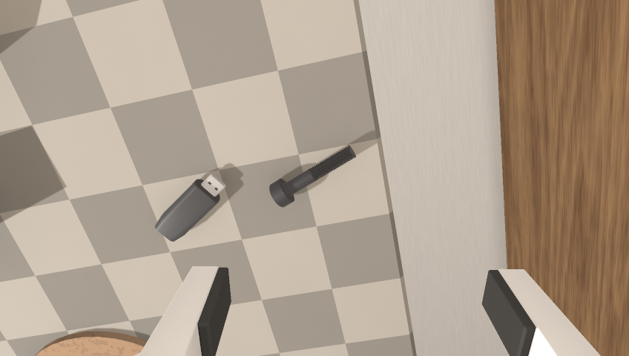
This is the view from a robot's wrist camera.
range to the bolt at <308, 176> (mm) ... 170
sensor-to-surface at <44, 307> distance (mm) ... 213
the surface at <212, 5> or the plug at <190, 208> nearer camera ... surface at <212, 5>
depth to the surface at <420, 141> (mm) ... 970
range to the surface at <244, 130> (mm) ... 172
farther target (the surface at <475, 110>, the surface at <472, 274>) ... surface at <472, 274>
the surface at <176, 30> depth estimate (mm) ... 157
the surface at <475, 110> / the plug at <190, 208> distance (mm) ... 882
